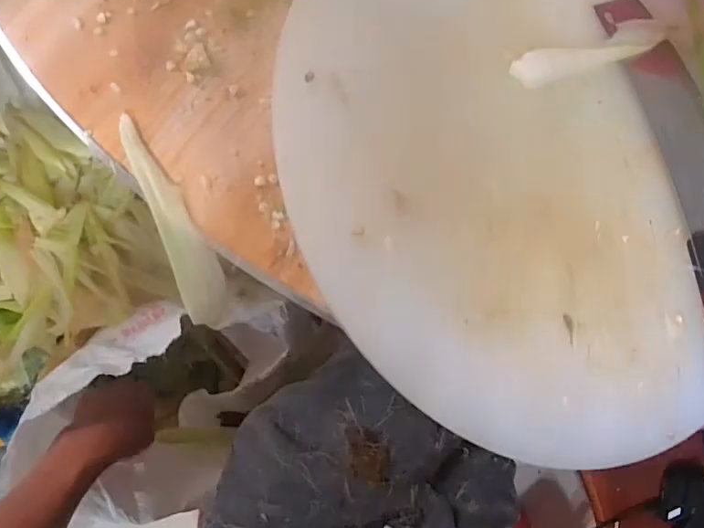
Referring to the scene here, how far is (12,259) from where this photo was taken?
711 mm

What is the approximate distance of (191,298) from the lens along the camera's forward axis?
338mm

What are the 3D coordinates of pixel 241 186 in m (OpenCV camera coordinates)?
(-0.069, -0.050, 0.349)

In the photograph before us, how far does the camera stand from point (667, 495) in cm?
68.7

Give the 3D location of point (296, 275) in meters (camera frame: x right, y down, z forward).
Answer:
(-0.034, 0.007, 0.348)

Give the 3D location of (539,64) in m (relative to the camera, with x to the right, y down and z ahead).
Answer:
(0.131, -0.132, 0.347)

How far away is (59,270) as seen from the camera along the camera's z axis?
68.1cm

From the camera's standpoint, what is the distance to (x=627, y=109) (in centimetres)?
35.2

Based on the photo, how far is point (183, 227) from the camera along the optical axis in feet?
1.11

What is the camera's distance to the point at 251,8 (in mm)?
360

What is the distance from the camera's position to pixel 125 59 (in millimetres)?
346

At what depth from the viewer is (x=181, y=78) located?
0.35m
